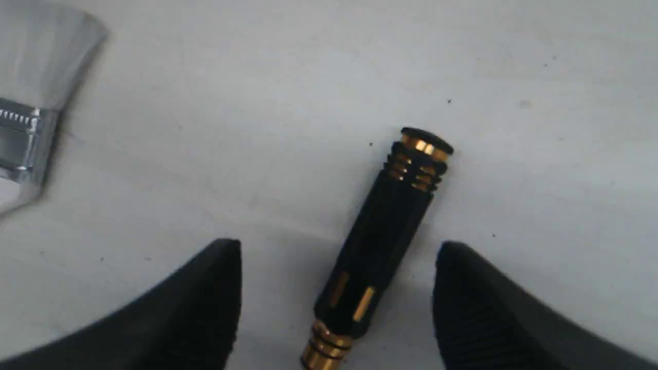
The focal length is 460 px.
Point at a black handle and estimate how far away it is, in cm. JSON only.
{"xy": [383, 231], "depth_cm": 13.8}
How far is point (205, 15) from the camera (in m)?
0.163
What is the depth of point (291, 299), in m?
0.157
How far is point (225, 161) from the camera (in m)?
0.161
